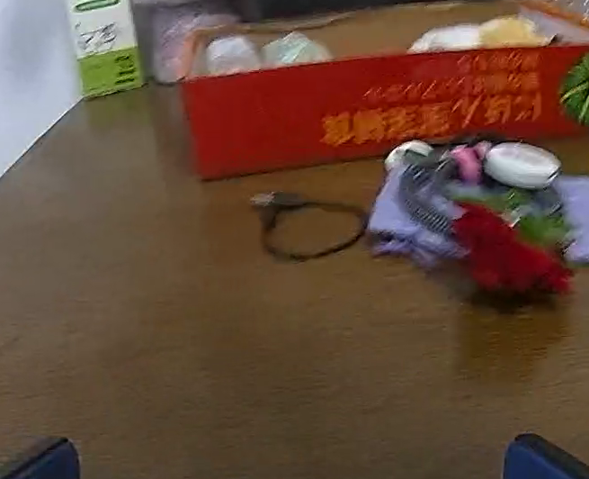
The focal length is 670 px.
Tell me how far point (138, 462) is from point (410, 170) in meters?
0.218

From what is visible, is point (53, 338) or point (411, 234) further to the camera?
point (411, 234)

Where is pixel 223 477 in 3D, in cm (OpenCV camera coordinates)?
(-2.3, 7.8, 21.0)

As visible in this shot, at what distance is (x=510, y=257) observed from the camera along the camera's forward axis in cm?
25.5

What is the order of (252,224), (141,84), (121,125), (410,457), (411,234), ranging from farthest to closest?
1. (141,84)
2. (121,125)
3. (252,224)
4. (411,234)
5. (410,457)

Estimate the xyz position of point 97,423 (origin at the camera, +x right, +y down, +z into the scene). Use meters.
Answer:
(-0.075, 0.069, 0.239)

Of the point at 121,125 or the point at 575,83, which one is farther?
the point at 121,125

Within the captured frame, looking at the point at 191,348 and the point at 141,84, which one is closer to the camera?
the point at 191,348

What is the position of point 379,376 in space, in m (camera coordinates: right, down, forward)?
(0.032, 0.051, 0.247)

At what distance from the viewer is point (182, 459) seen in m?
0.219

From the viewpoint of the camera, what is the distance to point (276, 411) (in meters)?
0.236

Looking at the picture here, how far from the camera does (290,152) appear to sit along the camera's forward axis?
43.9 centimetres

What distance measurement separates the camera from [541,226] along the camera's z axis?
0.884ft

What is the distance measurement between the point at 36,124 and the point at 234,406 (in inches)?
29.08

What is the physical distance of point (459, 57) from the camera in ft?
1.367

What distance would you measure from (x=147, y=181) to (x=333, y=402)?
0.892ft

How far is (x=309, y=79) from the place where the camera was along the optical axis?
416 millimetres

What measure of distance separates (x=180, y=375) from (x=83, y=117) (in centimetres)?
46.9

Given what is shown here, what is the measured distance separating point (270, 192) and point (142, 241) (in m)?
0.087

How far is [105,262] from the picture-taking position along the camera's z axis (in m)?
0.358

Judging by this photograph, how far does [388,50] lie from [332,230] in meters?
0.330

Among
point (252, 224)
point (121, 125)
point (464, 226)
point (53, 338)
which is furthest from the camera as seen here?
point (121, 125)

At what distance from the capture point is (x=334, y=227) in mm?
363
